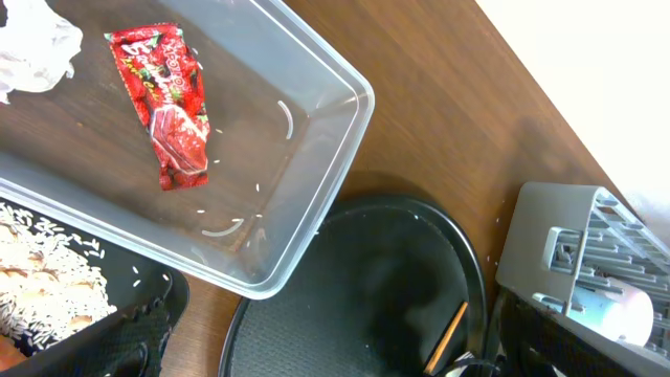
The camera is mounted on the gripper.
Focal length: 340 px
(1) To wedge a folded napkin into the gap between the tissue and the red wrapper, which side of the red wrapper should it go against, from the camera's view: right or left?
[A] right
[B] left
Solution: B
(2) Someone meant to say 'the left one' of the red wrapper and the tissue, as the camera sees them, but said 'the right one' by mistake. Which did they intend, the tissue or the red wrapper?
[A] the red wrapper
[B] the tissue
Solution: B
